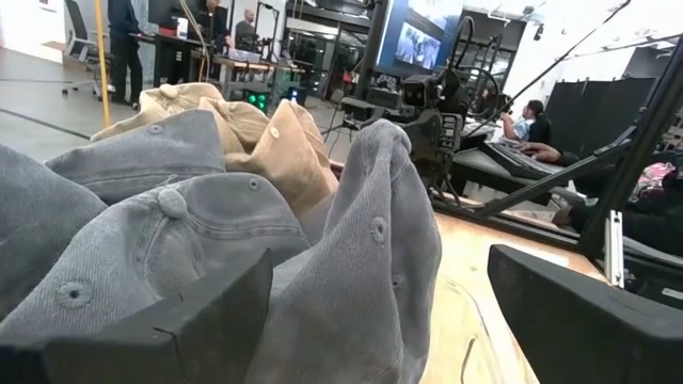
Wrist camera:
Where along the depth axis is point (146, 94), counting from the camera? 12.6 inches.
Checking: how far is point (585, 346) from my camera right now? 2.7 inches.
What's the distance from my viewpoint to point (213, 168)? 8.9 inches.
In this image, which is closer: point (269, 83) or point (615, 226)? Point (615, 226).
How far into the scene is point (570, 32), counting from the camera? 191.1 inches.
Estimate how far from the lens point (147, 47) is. 174.6 inches.
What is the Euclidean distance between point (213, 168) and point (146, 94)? 6.2 inches.
